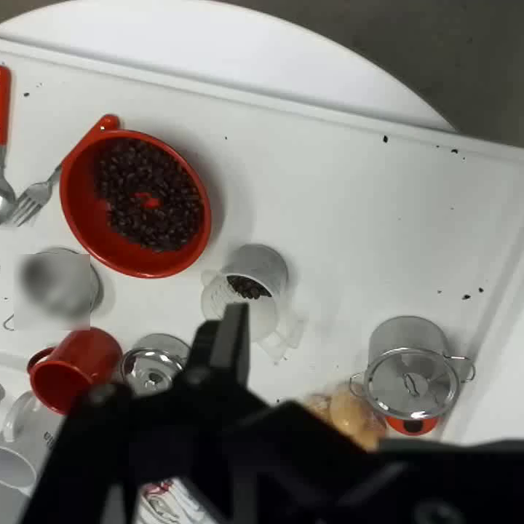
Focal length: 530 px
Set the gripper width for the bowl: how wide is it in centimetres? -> About 16.7 cm, judging by the image.
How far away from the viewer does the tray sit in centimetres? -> The tray sits about 56.0 cm away.
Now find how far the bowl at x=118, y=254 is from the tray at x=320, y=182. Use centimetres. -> I get 24.3 cm.
